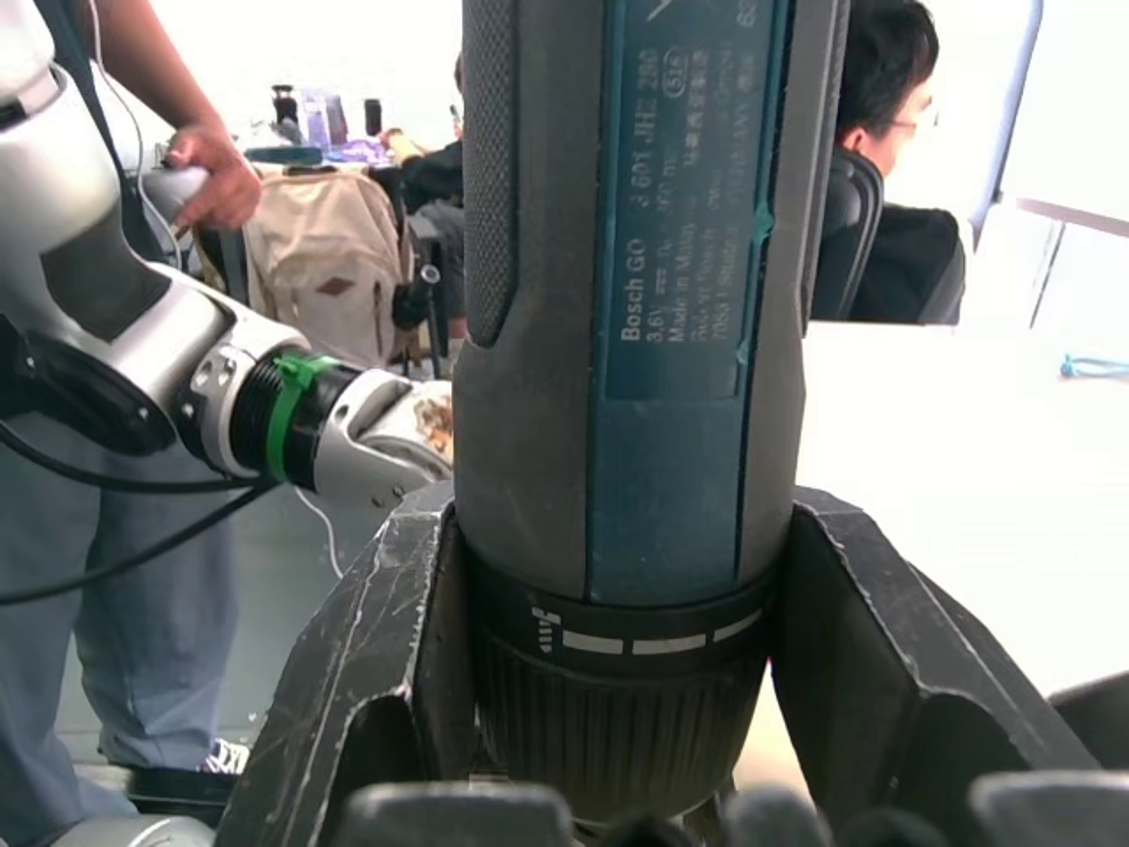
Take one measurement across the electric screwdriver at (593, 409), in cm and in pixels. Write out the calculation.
Real size ~ 3.4 cm
Edge pixels: (455, 406), (801, 416)
Size in pixels = sqrt((801 - 455)**2 + (416 - 406)**2) = 346 px
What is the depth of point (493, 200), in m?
0.063
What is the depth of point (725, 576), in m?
0.070
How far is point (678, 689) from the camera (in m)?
0.074
